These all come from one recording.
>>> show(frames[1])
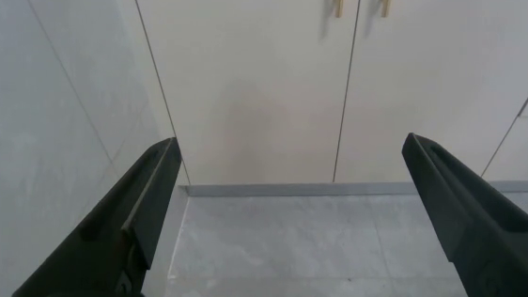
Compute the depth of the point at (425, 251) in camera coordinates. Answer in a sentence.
It's roughly 79.1cm from the lens.

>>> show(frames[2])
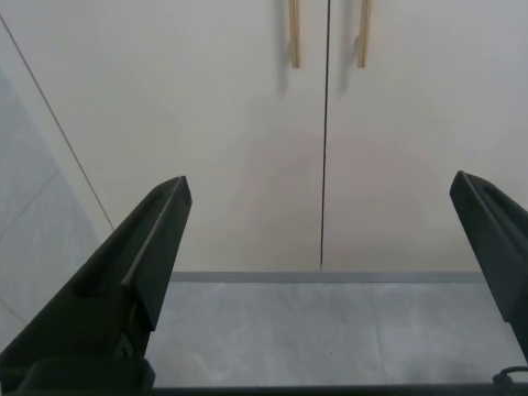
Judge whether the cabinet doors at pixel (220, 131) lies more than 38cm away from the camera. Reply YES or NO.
YES

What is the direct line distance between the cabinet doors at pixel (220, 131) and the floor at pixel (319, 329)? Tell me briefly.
Around 48.2cm.

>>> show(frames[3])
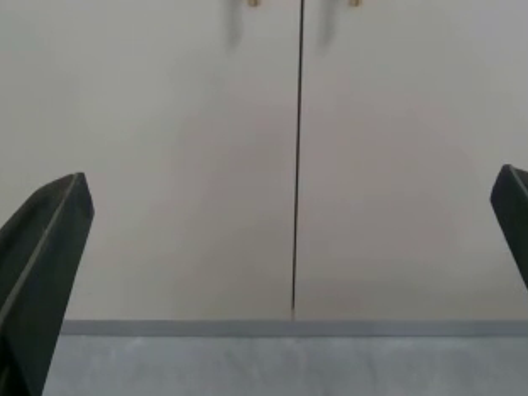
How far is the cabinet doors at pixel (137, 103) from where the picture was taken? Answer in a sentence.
It's about 51.8cm away.

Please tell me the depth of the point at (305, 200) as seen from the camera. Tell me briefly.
Approximately 60.1cm.

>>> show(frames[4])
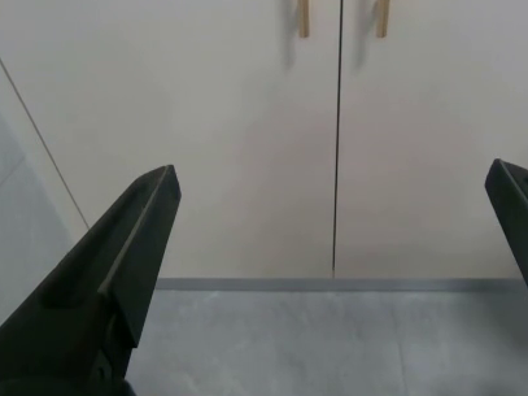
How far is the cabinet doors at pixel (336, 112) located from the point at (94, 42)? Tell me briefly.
28.1cm

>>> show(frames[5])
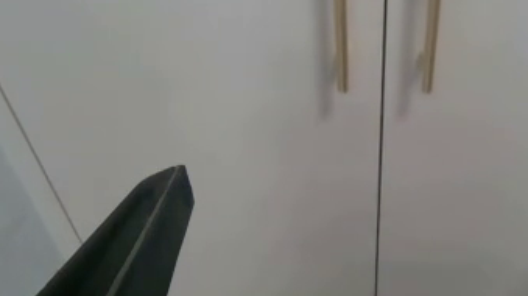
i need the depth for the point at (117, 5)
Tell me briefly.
48.7cm.

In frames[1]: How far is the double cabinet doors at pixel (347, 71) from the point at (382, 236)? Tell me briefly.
Just about 47.3cm.

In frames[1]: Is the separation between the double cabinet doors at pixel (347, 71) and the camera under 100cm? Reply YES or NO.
YES

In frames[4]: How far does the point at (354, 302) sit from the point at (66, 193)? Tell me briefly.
Straight line: 54.3cm.

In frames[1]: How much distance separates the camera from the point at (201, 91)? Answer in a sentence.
I'd say 65.6cm.

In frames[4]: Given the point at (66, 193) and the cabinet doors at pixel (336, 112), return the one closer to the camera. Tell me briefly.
Should be the cabinet doors at pixel (336, 112).

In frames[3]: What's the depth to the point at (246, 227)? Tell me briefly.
Around 62.8cm.

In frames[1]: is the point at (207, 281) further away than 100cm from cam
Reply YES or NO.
NO

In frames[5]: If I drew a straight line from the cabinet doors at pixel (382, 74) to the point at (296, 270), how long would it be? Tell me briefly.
Just about 31.3cm.

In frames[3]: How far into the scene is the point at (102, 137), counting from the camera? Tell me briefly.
Depth: 54.3cm.

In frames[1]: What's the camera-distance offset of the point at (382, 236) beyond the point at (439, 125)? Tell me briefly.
12.2cm.

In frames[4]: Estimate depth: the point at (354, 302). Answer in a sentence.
That's 82.4cm.

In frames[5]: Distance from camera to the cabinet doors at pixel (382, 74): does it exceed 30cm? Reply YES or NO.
YES

